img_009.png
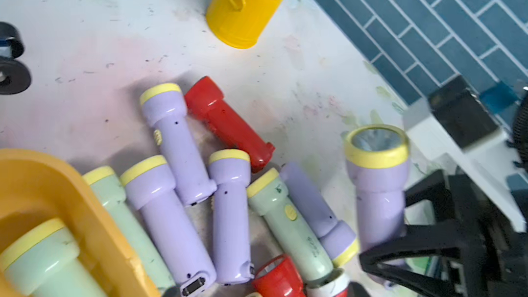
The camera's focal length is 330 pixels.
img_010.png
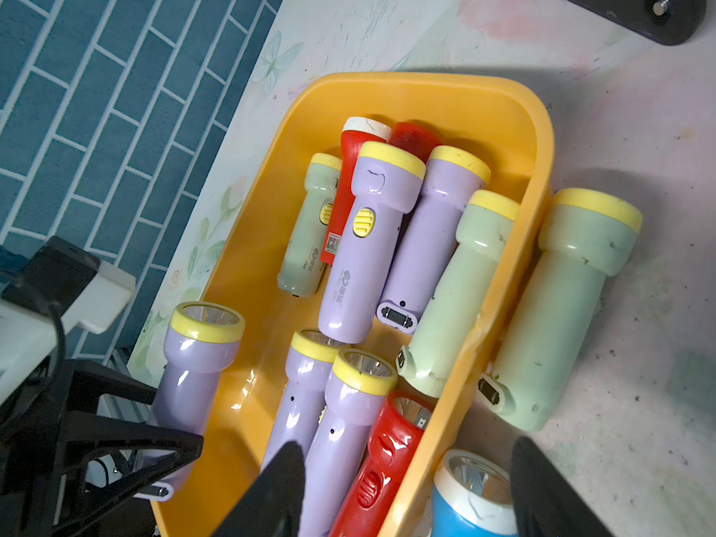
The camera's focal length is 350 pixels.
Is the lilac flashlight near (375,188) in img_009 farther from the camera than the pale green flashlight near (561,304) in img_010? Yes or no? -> Yes.
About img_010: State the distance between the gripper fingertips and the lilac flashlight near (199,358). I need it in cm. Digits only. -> 19.2
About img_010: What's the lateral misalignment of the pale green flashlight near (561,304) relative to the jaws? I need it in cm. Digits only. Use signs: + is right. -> +8.3
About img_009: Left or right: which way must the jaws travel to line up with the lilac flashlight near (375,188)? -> right
